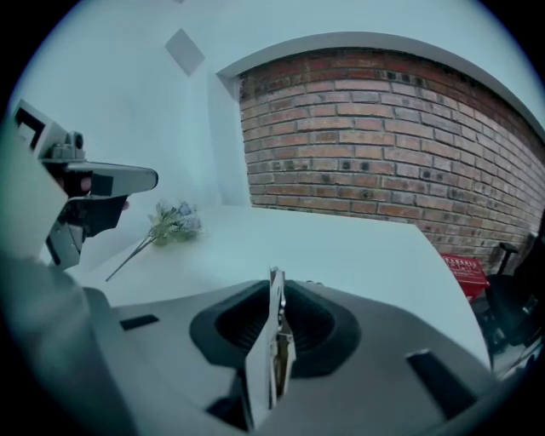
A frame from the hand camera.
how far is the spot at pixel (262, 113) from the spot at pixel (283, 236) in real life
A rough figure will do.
0.61 meters
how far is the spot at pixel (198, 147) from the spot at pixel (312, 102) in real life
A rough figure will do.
0.56 meters
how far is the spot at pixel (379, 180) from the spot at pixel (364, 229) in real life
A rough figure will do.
0.31 meters
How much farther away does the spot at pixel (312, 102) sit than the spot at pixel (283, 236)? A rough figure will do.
0.12 meters
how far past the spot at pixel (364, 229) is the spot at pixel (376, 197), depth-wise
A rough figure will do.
0.18 meters
